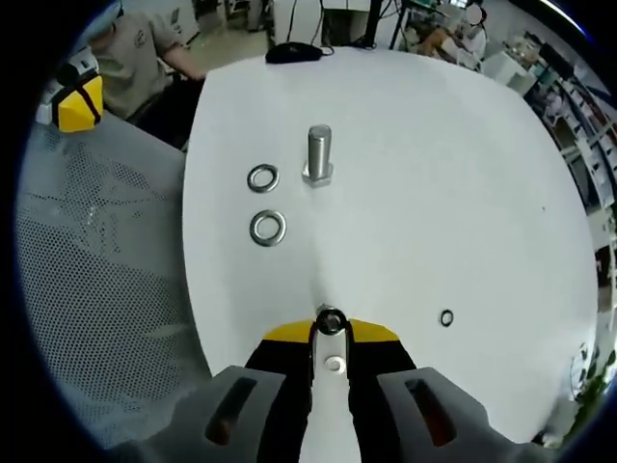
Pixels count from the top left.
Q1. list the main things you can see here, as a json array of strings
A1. ["white table", "bolt", "metal rings", "gripper jaws", "mesh panel", "people", "cables", "shelves"]

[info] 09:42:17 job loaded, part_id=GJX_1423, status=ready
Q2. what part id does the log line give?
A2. the part id in the log is GJX_1423.

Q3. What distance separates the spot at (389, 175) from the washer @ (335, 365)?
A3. Roughly 20.8cm in a straight line.

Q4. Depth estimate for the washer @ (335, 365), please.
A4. About 15.8cm from the camera.

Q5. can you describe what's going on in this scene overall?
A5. a gripper with yellow and black jaws is reaching over a white table with some metal hardware laid out on it. behind the table there's a cluttered workspace with people sitting around and shelves off to the right.

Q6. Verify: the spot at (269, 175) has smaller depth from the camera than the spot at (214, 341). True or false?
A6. false

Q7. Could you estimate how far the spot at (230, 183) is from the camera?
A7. The depth is 20.8cm.

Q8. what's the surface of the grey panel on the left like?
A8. it's covered in lots of small holes, like a mesh.

